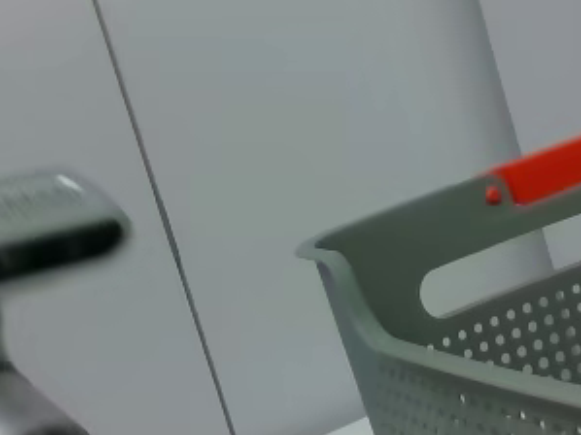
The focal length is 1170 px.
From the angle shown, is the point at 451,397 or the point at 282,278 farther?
the point at 282,278

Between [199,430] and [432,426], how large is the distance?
43.3cm

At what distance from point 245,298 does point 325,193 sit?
0.338 ft

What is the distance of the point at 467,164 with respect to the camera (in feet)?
3.141

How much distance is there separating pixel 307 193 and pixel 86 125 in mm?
182

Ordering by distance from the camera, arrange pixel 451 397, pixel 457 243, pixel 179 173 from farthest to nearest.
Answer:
1. pixel 179 173
2. pixel 457 243
3. pixel 451 397

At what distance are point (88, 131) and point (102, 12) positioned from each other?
8.5 centimetres

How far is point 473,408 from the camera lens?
1.433 ft

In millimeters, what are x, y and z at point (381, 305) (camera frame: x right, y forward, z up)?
(46, 597, -45)

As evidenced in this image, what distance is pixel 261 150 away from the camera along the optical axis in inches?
35.10

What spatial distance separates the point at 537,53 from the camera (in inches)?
34.67

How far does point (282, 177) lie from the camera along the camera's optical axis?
2.953 ft

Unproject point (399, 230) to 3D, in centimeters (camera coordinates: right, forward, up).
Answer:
(5.5, 59.9, -0.6)

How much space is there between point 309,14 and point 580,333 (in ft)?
1.199

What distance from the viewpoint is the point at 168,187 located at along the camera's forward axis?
2.836 ft

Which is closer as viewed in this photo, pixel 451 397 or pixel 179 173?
pixel 451 397

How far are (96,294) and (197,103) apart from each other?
0.522 ft

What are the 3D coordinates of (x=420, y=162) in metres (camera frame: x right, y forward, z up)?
(0.104, 0.942, 0.044)

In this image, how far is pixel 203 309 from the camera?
88.2 cm

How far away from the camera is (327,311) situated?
36.24 inches

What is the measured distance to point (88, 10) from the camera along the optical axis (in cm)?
83.1

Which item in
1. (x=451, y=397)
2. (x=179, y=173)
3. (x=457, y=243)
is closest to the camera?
(x=451, y=397)
